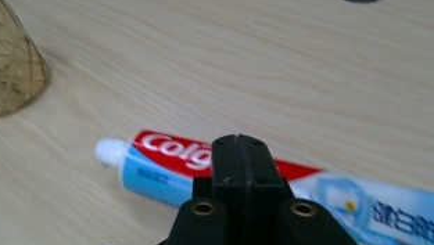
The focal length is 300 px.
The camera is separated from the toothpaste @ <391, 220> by 101 mm.
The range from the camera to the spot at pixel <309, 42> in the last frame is 258 mm.
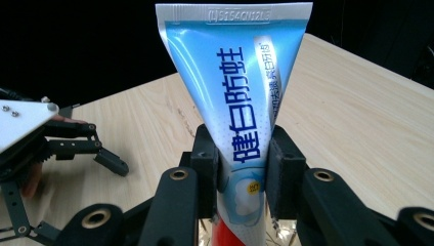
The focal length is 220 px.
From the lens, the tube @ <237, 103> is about 85 mm away.
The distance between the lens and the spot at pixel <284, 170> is 73 mm.
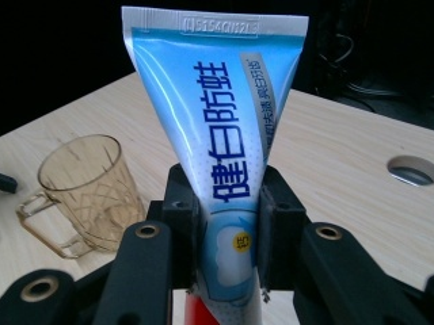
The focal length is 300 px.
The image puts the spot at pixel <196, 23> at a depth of 90 mm.
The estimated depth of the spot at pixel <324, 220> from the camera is 303 mm.
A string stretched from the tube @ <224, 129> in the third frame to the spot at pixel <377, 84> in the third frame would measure 1880 mm.
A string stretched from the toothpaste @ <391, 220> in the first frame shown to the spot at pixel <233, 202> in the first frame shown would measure 61 mm.
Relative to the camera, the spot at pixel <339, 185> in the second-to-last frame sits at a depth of 63 mm.
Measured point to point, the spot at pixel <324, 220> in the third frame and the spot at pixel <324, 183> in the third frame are 51 mm apart.
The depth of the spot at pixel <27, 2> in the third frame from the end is 345 mm.
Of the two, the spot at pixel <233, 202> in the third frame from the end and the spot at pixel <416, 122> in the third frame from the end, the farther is the spot at pixel <416, 122> in the third frame from the end.
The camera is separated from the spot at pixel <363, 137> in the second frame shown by 270 mm.
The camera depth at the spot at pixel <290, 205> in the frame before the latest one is 77 mm.
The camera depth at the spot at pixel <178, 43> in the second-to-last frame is 86 mm.
